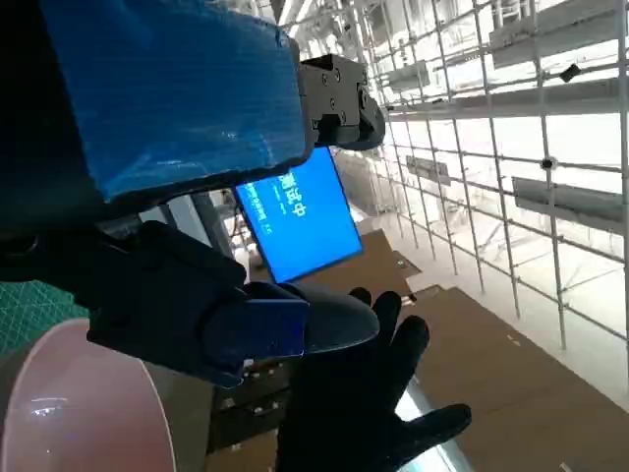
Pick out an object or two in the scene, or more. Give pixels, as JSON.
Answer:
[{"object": "bowl", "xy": [78, 403]}]

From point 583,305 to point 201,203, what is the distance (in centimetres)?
320.3

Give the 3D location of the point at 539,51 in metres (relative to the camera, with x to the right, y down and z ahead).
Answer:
(1.580, -1.307, 2.667)

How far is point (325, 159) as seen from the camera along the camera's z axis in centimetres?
132.0

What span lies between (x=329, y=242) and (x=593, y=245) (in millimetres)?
2517

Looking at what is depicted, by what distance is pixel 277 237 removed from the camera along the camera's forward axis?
4.394 feet

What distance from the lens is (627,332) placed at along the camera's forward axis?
266.7 cm

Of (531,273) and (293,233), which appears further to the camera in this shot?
(531,273)

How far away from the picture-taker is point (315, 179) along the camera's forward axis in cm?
132.7

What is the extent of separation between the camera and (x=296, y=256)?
1.37m

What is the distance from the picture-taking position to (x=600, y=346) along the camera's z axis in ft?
9.52

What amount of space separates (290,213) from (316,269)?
0.745ft

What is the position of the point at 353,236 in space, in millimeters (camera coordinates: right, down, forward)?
(145, -7, 1398)

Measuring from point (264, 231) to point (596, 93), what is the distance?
232.5 centimetres

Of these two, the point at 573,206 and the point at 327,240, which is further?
the point at 573,206

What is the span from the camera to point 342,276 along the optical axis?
3.75 metres

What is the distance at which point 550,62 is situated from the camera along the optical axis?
262.1 centimetres
